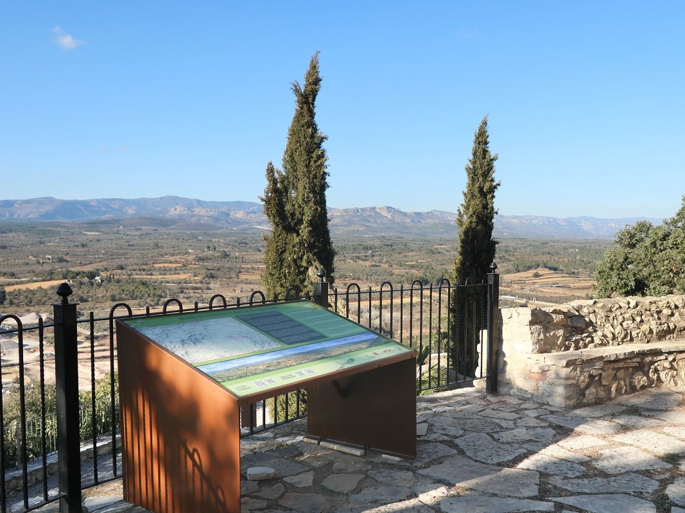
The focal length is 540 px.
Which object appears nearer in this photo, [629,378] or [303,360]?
[303,360]

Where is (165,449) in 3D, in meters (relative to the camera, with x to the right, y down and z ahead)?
(-0.99, 1.08, 3.01)

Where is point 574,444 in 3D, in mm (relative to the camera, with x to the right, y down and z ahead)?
(1887, 1526, 4424)

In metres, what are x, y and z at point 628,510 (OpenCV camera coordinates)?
(1.72, 1.52, 3.27)

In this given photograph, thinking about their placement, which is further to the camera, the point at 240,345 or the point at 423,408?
the point at 423,408

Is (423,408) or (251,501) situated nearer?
(251,501)

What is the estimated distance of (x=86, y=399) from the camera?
16412 mm

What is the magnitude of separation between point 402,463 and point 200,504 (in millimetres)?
1670

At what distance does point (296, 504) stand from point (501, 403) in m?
2.94

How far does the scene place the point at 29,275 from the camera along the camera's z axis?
58.8 metres

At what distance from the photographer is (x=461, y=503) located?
11.0 ft

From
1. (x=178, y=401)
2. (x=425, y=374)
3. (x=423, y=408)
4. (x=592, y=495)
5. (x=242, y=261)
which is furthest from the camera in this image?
(x=242, y=261)

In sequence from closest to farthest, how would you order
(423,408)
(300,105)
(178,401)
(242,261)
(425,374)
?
(178,401), (423,408), (300,105), (425,374), (242,261)

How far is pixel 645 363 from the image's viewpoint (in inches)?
236

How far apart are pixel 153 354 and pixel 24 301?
47.7m

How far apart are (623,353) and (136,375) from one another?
16.0ft

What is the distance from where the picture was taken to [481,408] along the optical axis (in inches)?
214

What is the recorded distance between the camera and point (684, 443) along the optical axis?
4432mm

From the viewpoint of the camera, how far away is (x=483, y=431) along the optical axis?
473cm

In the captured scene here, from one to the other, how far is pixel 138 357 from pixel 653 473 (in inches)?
140

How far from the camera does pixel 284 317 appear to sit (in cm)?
387

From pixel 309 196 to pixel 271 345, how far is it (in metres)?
9.45

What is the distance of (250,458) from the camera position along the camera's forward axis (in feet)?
13.6
